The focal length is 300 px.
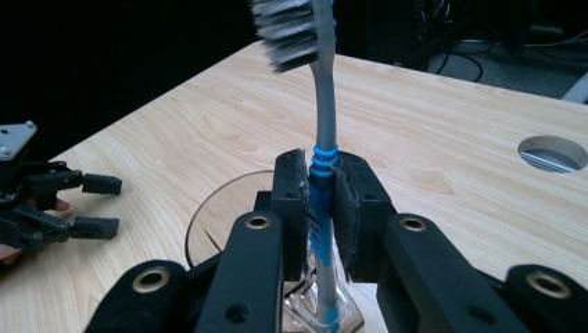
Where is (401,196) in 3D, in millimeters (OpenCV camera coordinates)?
(98, 27, 274)

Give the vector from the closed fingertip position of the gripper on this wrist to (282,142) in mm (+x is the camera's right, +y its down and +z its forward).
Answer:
(-23, -36, 260)

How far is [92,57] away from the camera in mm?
678

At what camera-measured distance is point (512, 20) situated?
1.30 metres

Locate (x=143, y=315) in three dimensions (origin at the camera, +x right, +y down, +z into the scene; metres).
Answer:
(-0.025, 0.025, 0.049)

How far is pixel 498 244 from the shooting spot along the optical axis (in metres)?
0.22

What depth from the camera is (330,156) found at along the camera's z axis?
0.09 meters

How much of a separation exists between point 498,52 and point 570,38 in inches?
11.75

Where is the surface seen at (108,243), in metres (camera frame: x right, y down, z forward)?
(-0.195, 0.082, 0.316)

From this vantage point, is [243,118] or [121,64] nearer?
[243,118]

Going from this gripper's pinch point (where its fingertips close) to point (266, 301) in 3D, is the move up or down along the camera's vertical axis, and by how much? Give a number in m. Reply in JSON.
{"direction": "down", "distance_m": 0.016}

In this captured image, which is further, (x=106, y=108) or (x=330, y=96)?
(x=106, y=108)

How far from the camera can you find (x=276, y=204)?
7.8cm

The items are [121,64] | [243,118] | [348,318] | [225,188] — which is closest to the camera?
[348,318]

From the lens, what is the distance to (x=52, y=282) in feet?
0.97

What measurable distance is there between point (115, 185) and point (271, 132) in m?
0.20

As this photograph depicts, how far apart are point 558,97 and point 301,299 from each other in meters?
1.61

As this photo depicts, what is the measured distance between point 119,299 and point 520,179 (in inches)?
12.07

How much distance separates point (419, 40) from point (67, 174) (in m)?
1.69

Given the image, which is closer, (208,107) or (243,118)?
(243,118)

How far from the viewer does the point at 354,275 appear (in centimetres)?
8.1

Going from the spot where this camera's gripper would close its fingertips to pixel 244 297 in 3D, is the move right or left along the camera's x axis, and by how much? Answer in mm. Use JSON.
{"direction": "left", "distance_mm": 17}

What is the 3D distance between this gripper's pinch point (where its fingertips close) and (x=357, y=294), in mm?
144

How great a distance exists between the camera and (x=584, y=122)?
287mm

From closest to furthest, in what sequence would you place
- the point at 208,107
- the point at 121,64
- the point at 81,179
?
the point at 81,179 < the point at 208,107 < the point at 121,64

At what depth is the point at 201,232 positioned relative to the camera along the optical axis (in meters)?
0.18

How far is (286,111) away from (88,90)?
1.810 feet
